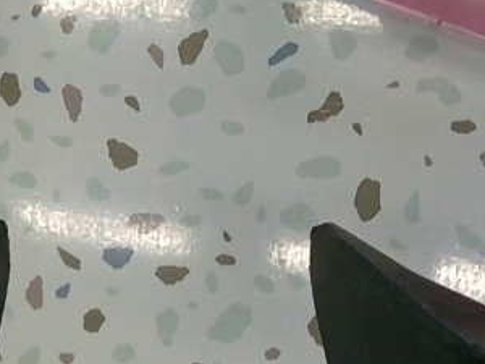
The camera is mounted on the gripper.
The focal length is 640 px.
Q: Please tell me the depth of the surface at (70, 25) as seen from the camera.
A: 33.3 cm.
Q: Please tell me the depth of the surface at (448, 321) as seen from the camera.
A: 9.1 cm.
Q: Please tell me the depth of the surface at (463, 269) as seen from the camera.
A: 30.8 cm.
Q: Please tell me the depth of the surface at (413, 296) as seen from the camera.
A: 10.1 cm.
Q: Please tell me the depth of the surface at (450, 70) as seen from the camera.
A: 29.5 cm.
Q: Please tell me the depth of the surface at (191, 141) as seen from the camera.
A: 32.8 cm.
